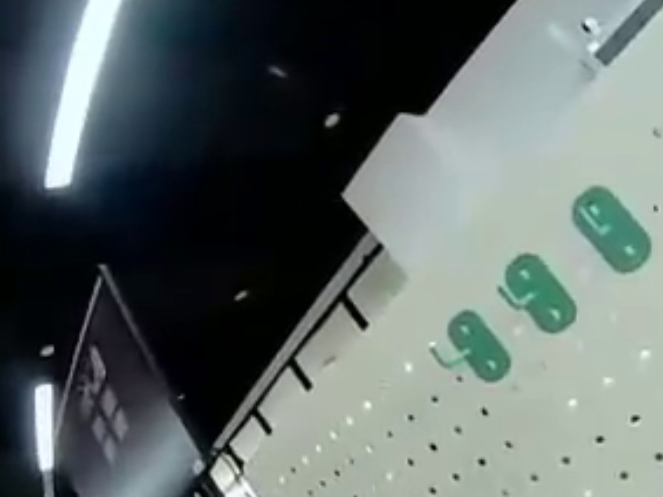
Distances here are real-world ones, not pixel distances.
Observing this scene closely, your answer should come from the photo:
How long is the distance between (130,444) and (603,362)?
73.3cm

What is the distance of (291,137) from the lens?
9.388ft

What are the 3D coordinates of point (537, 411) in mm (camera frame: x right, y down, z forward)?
(117, 88, 251)

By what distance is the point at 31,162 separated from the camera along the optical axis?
1942mm

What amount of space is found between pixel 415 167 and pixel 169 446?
8.468 ft

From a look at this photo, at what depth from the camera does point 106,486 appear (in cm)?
81.7

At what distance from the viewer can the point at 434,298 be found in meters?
0.290

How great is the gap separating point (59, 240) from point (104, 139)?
58.9 cm

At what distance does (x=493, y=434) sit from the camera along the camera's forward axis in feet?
0.891

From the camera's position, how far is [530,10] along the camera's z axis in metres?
2.484

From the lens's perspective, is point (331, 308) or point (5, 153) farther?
point (331, 308)

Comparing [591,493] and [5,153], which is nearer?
[591,493]

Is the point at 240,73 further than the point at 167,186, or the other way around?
the point at 167,186

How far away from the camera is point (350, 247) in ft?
12.854

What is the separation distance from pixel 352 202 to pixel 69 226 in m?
1.801

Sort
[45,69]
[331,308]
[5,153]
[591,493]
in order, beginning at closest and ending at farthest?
[591,493], [45,69], [5,153], [331,308]

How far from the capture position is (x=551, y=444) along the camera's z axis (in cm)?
24.6

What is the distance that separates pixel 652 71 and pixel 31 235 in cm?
258.3

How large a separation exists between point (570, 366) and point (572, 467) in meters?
0.062

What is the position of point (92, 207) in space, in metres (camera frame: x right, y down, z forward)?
(-1.248, -0.266, 2.409)

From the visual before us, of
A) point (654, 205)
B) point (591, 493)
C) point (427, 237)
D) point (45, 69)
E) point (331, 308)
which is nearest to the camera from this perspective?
point (654, 205)

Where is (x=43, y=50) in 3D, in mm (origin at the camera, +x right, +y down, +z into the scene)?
(-1125, -856, 1637)

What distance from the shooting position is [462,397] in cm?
28.5
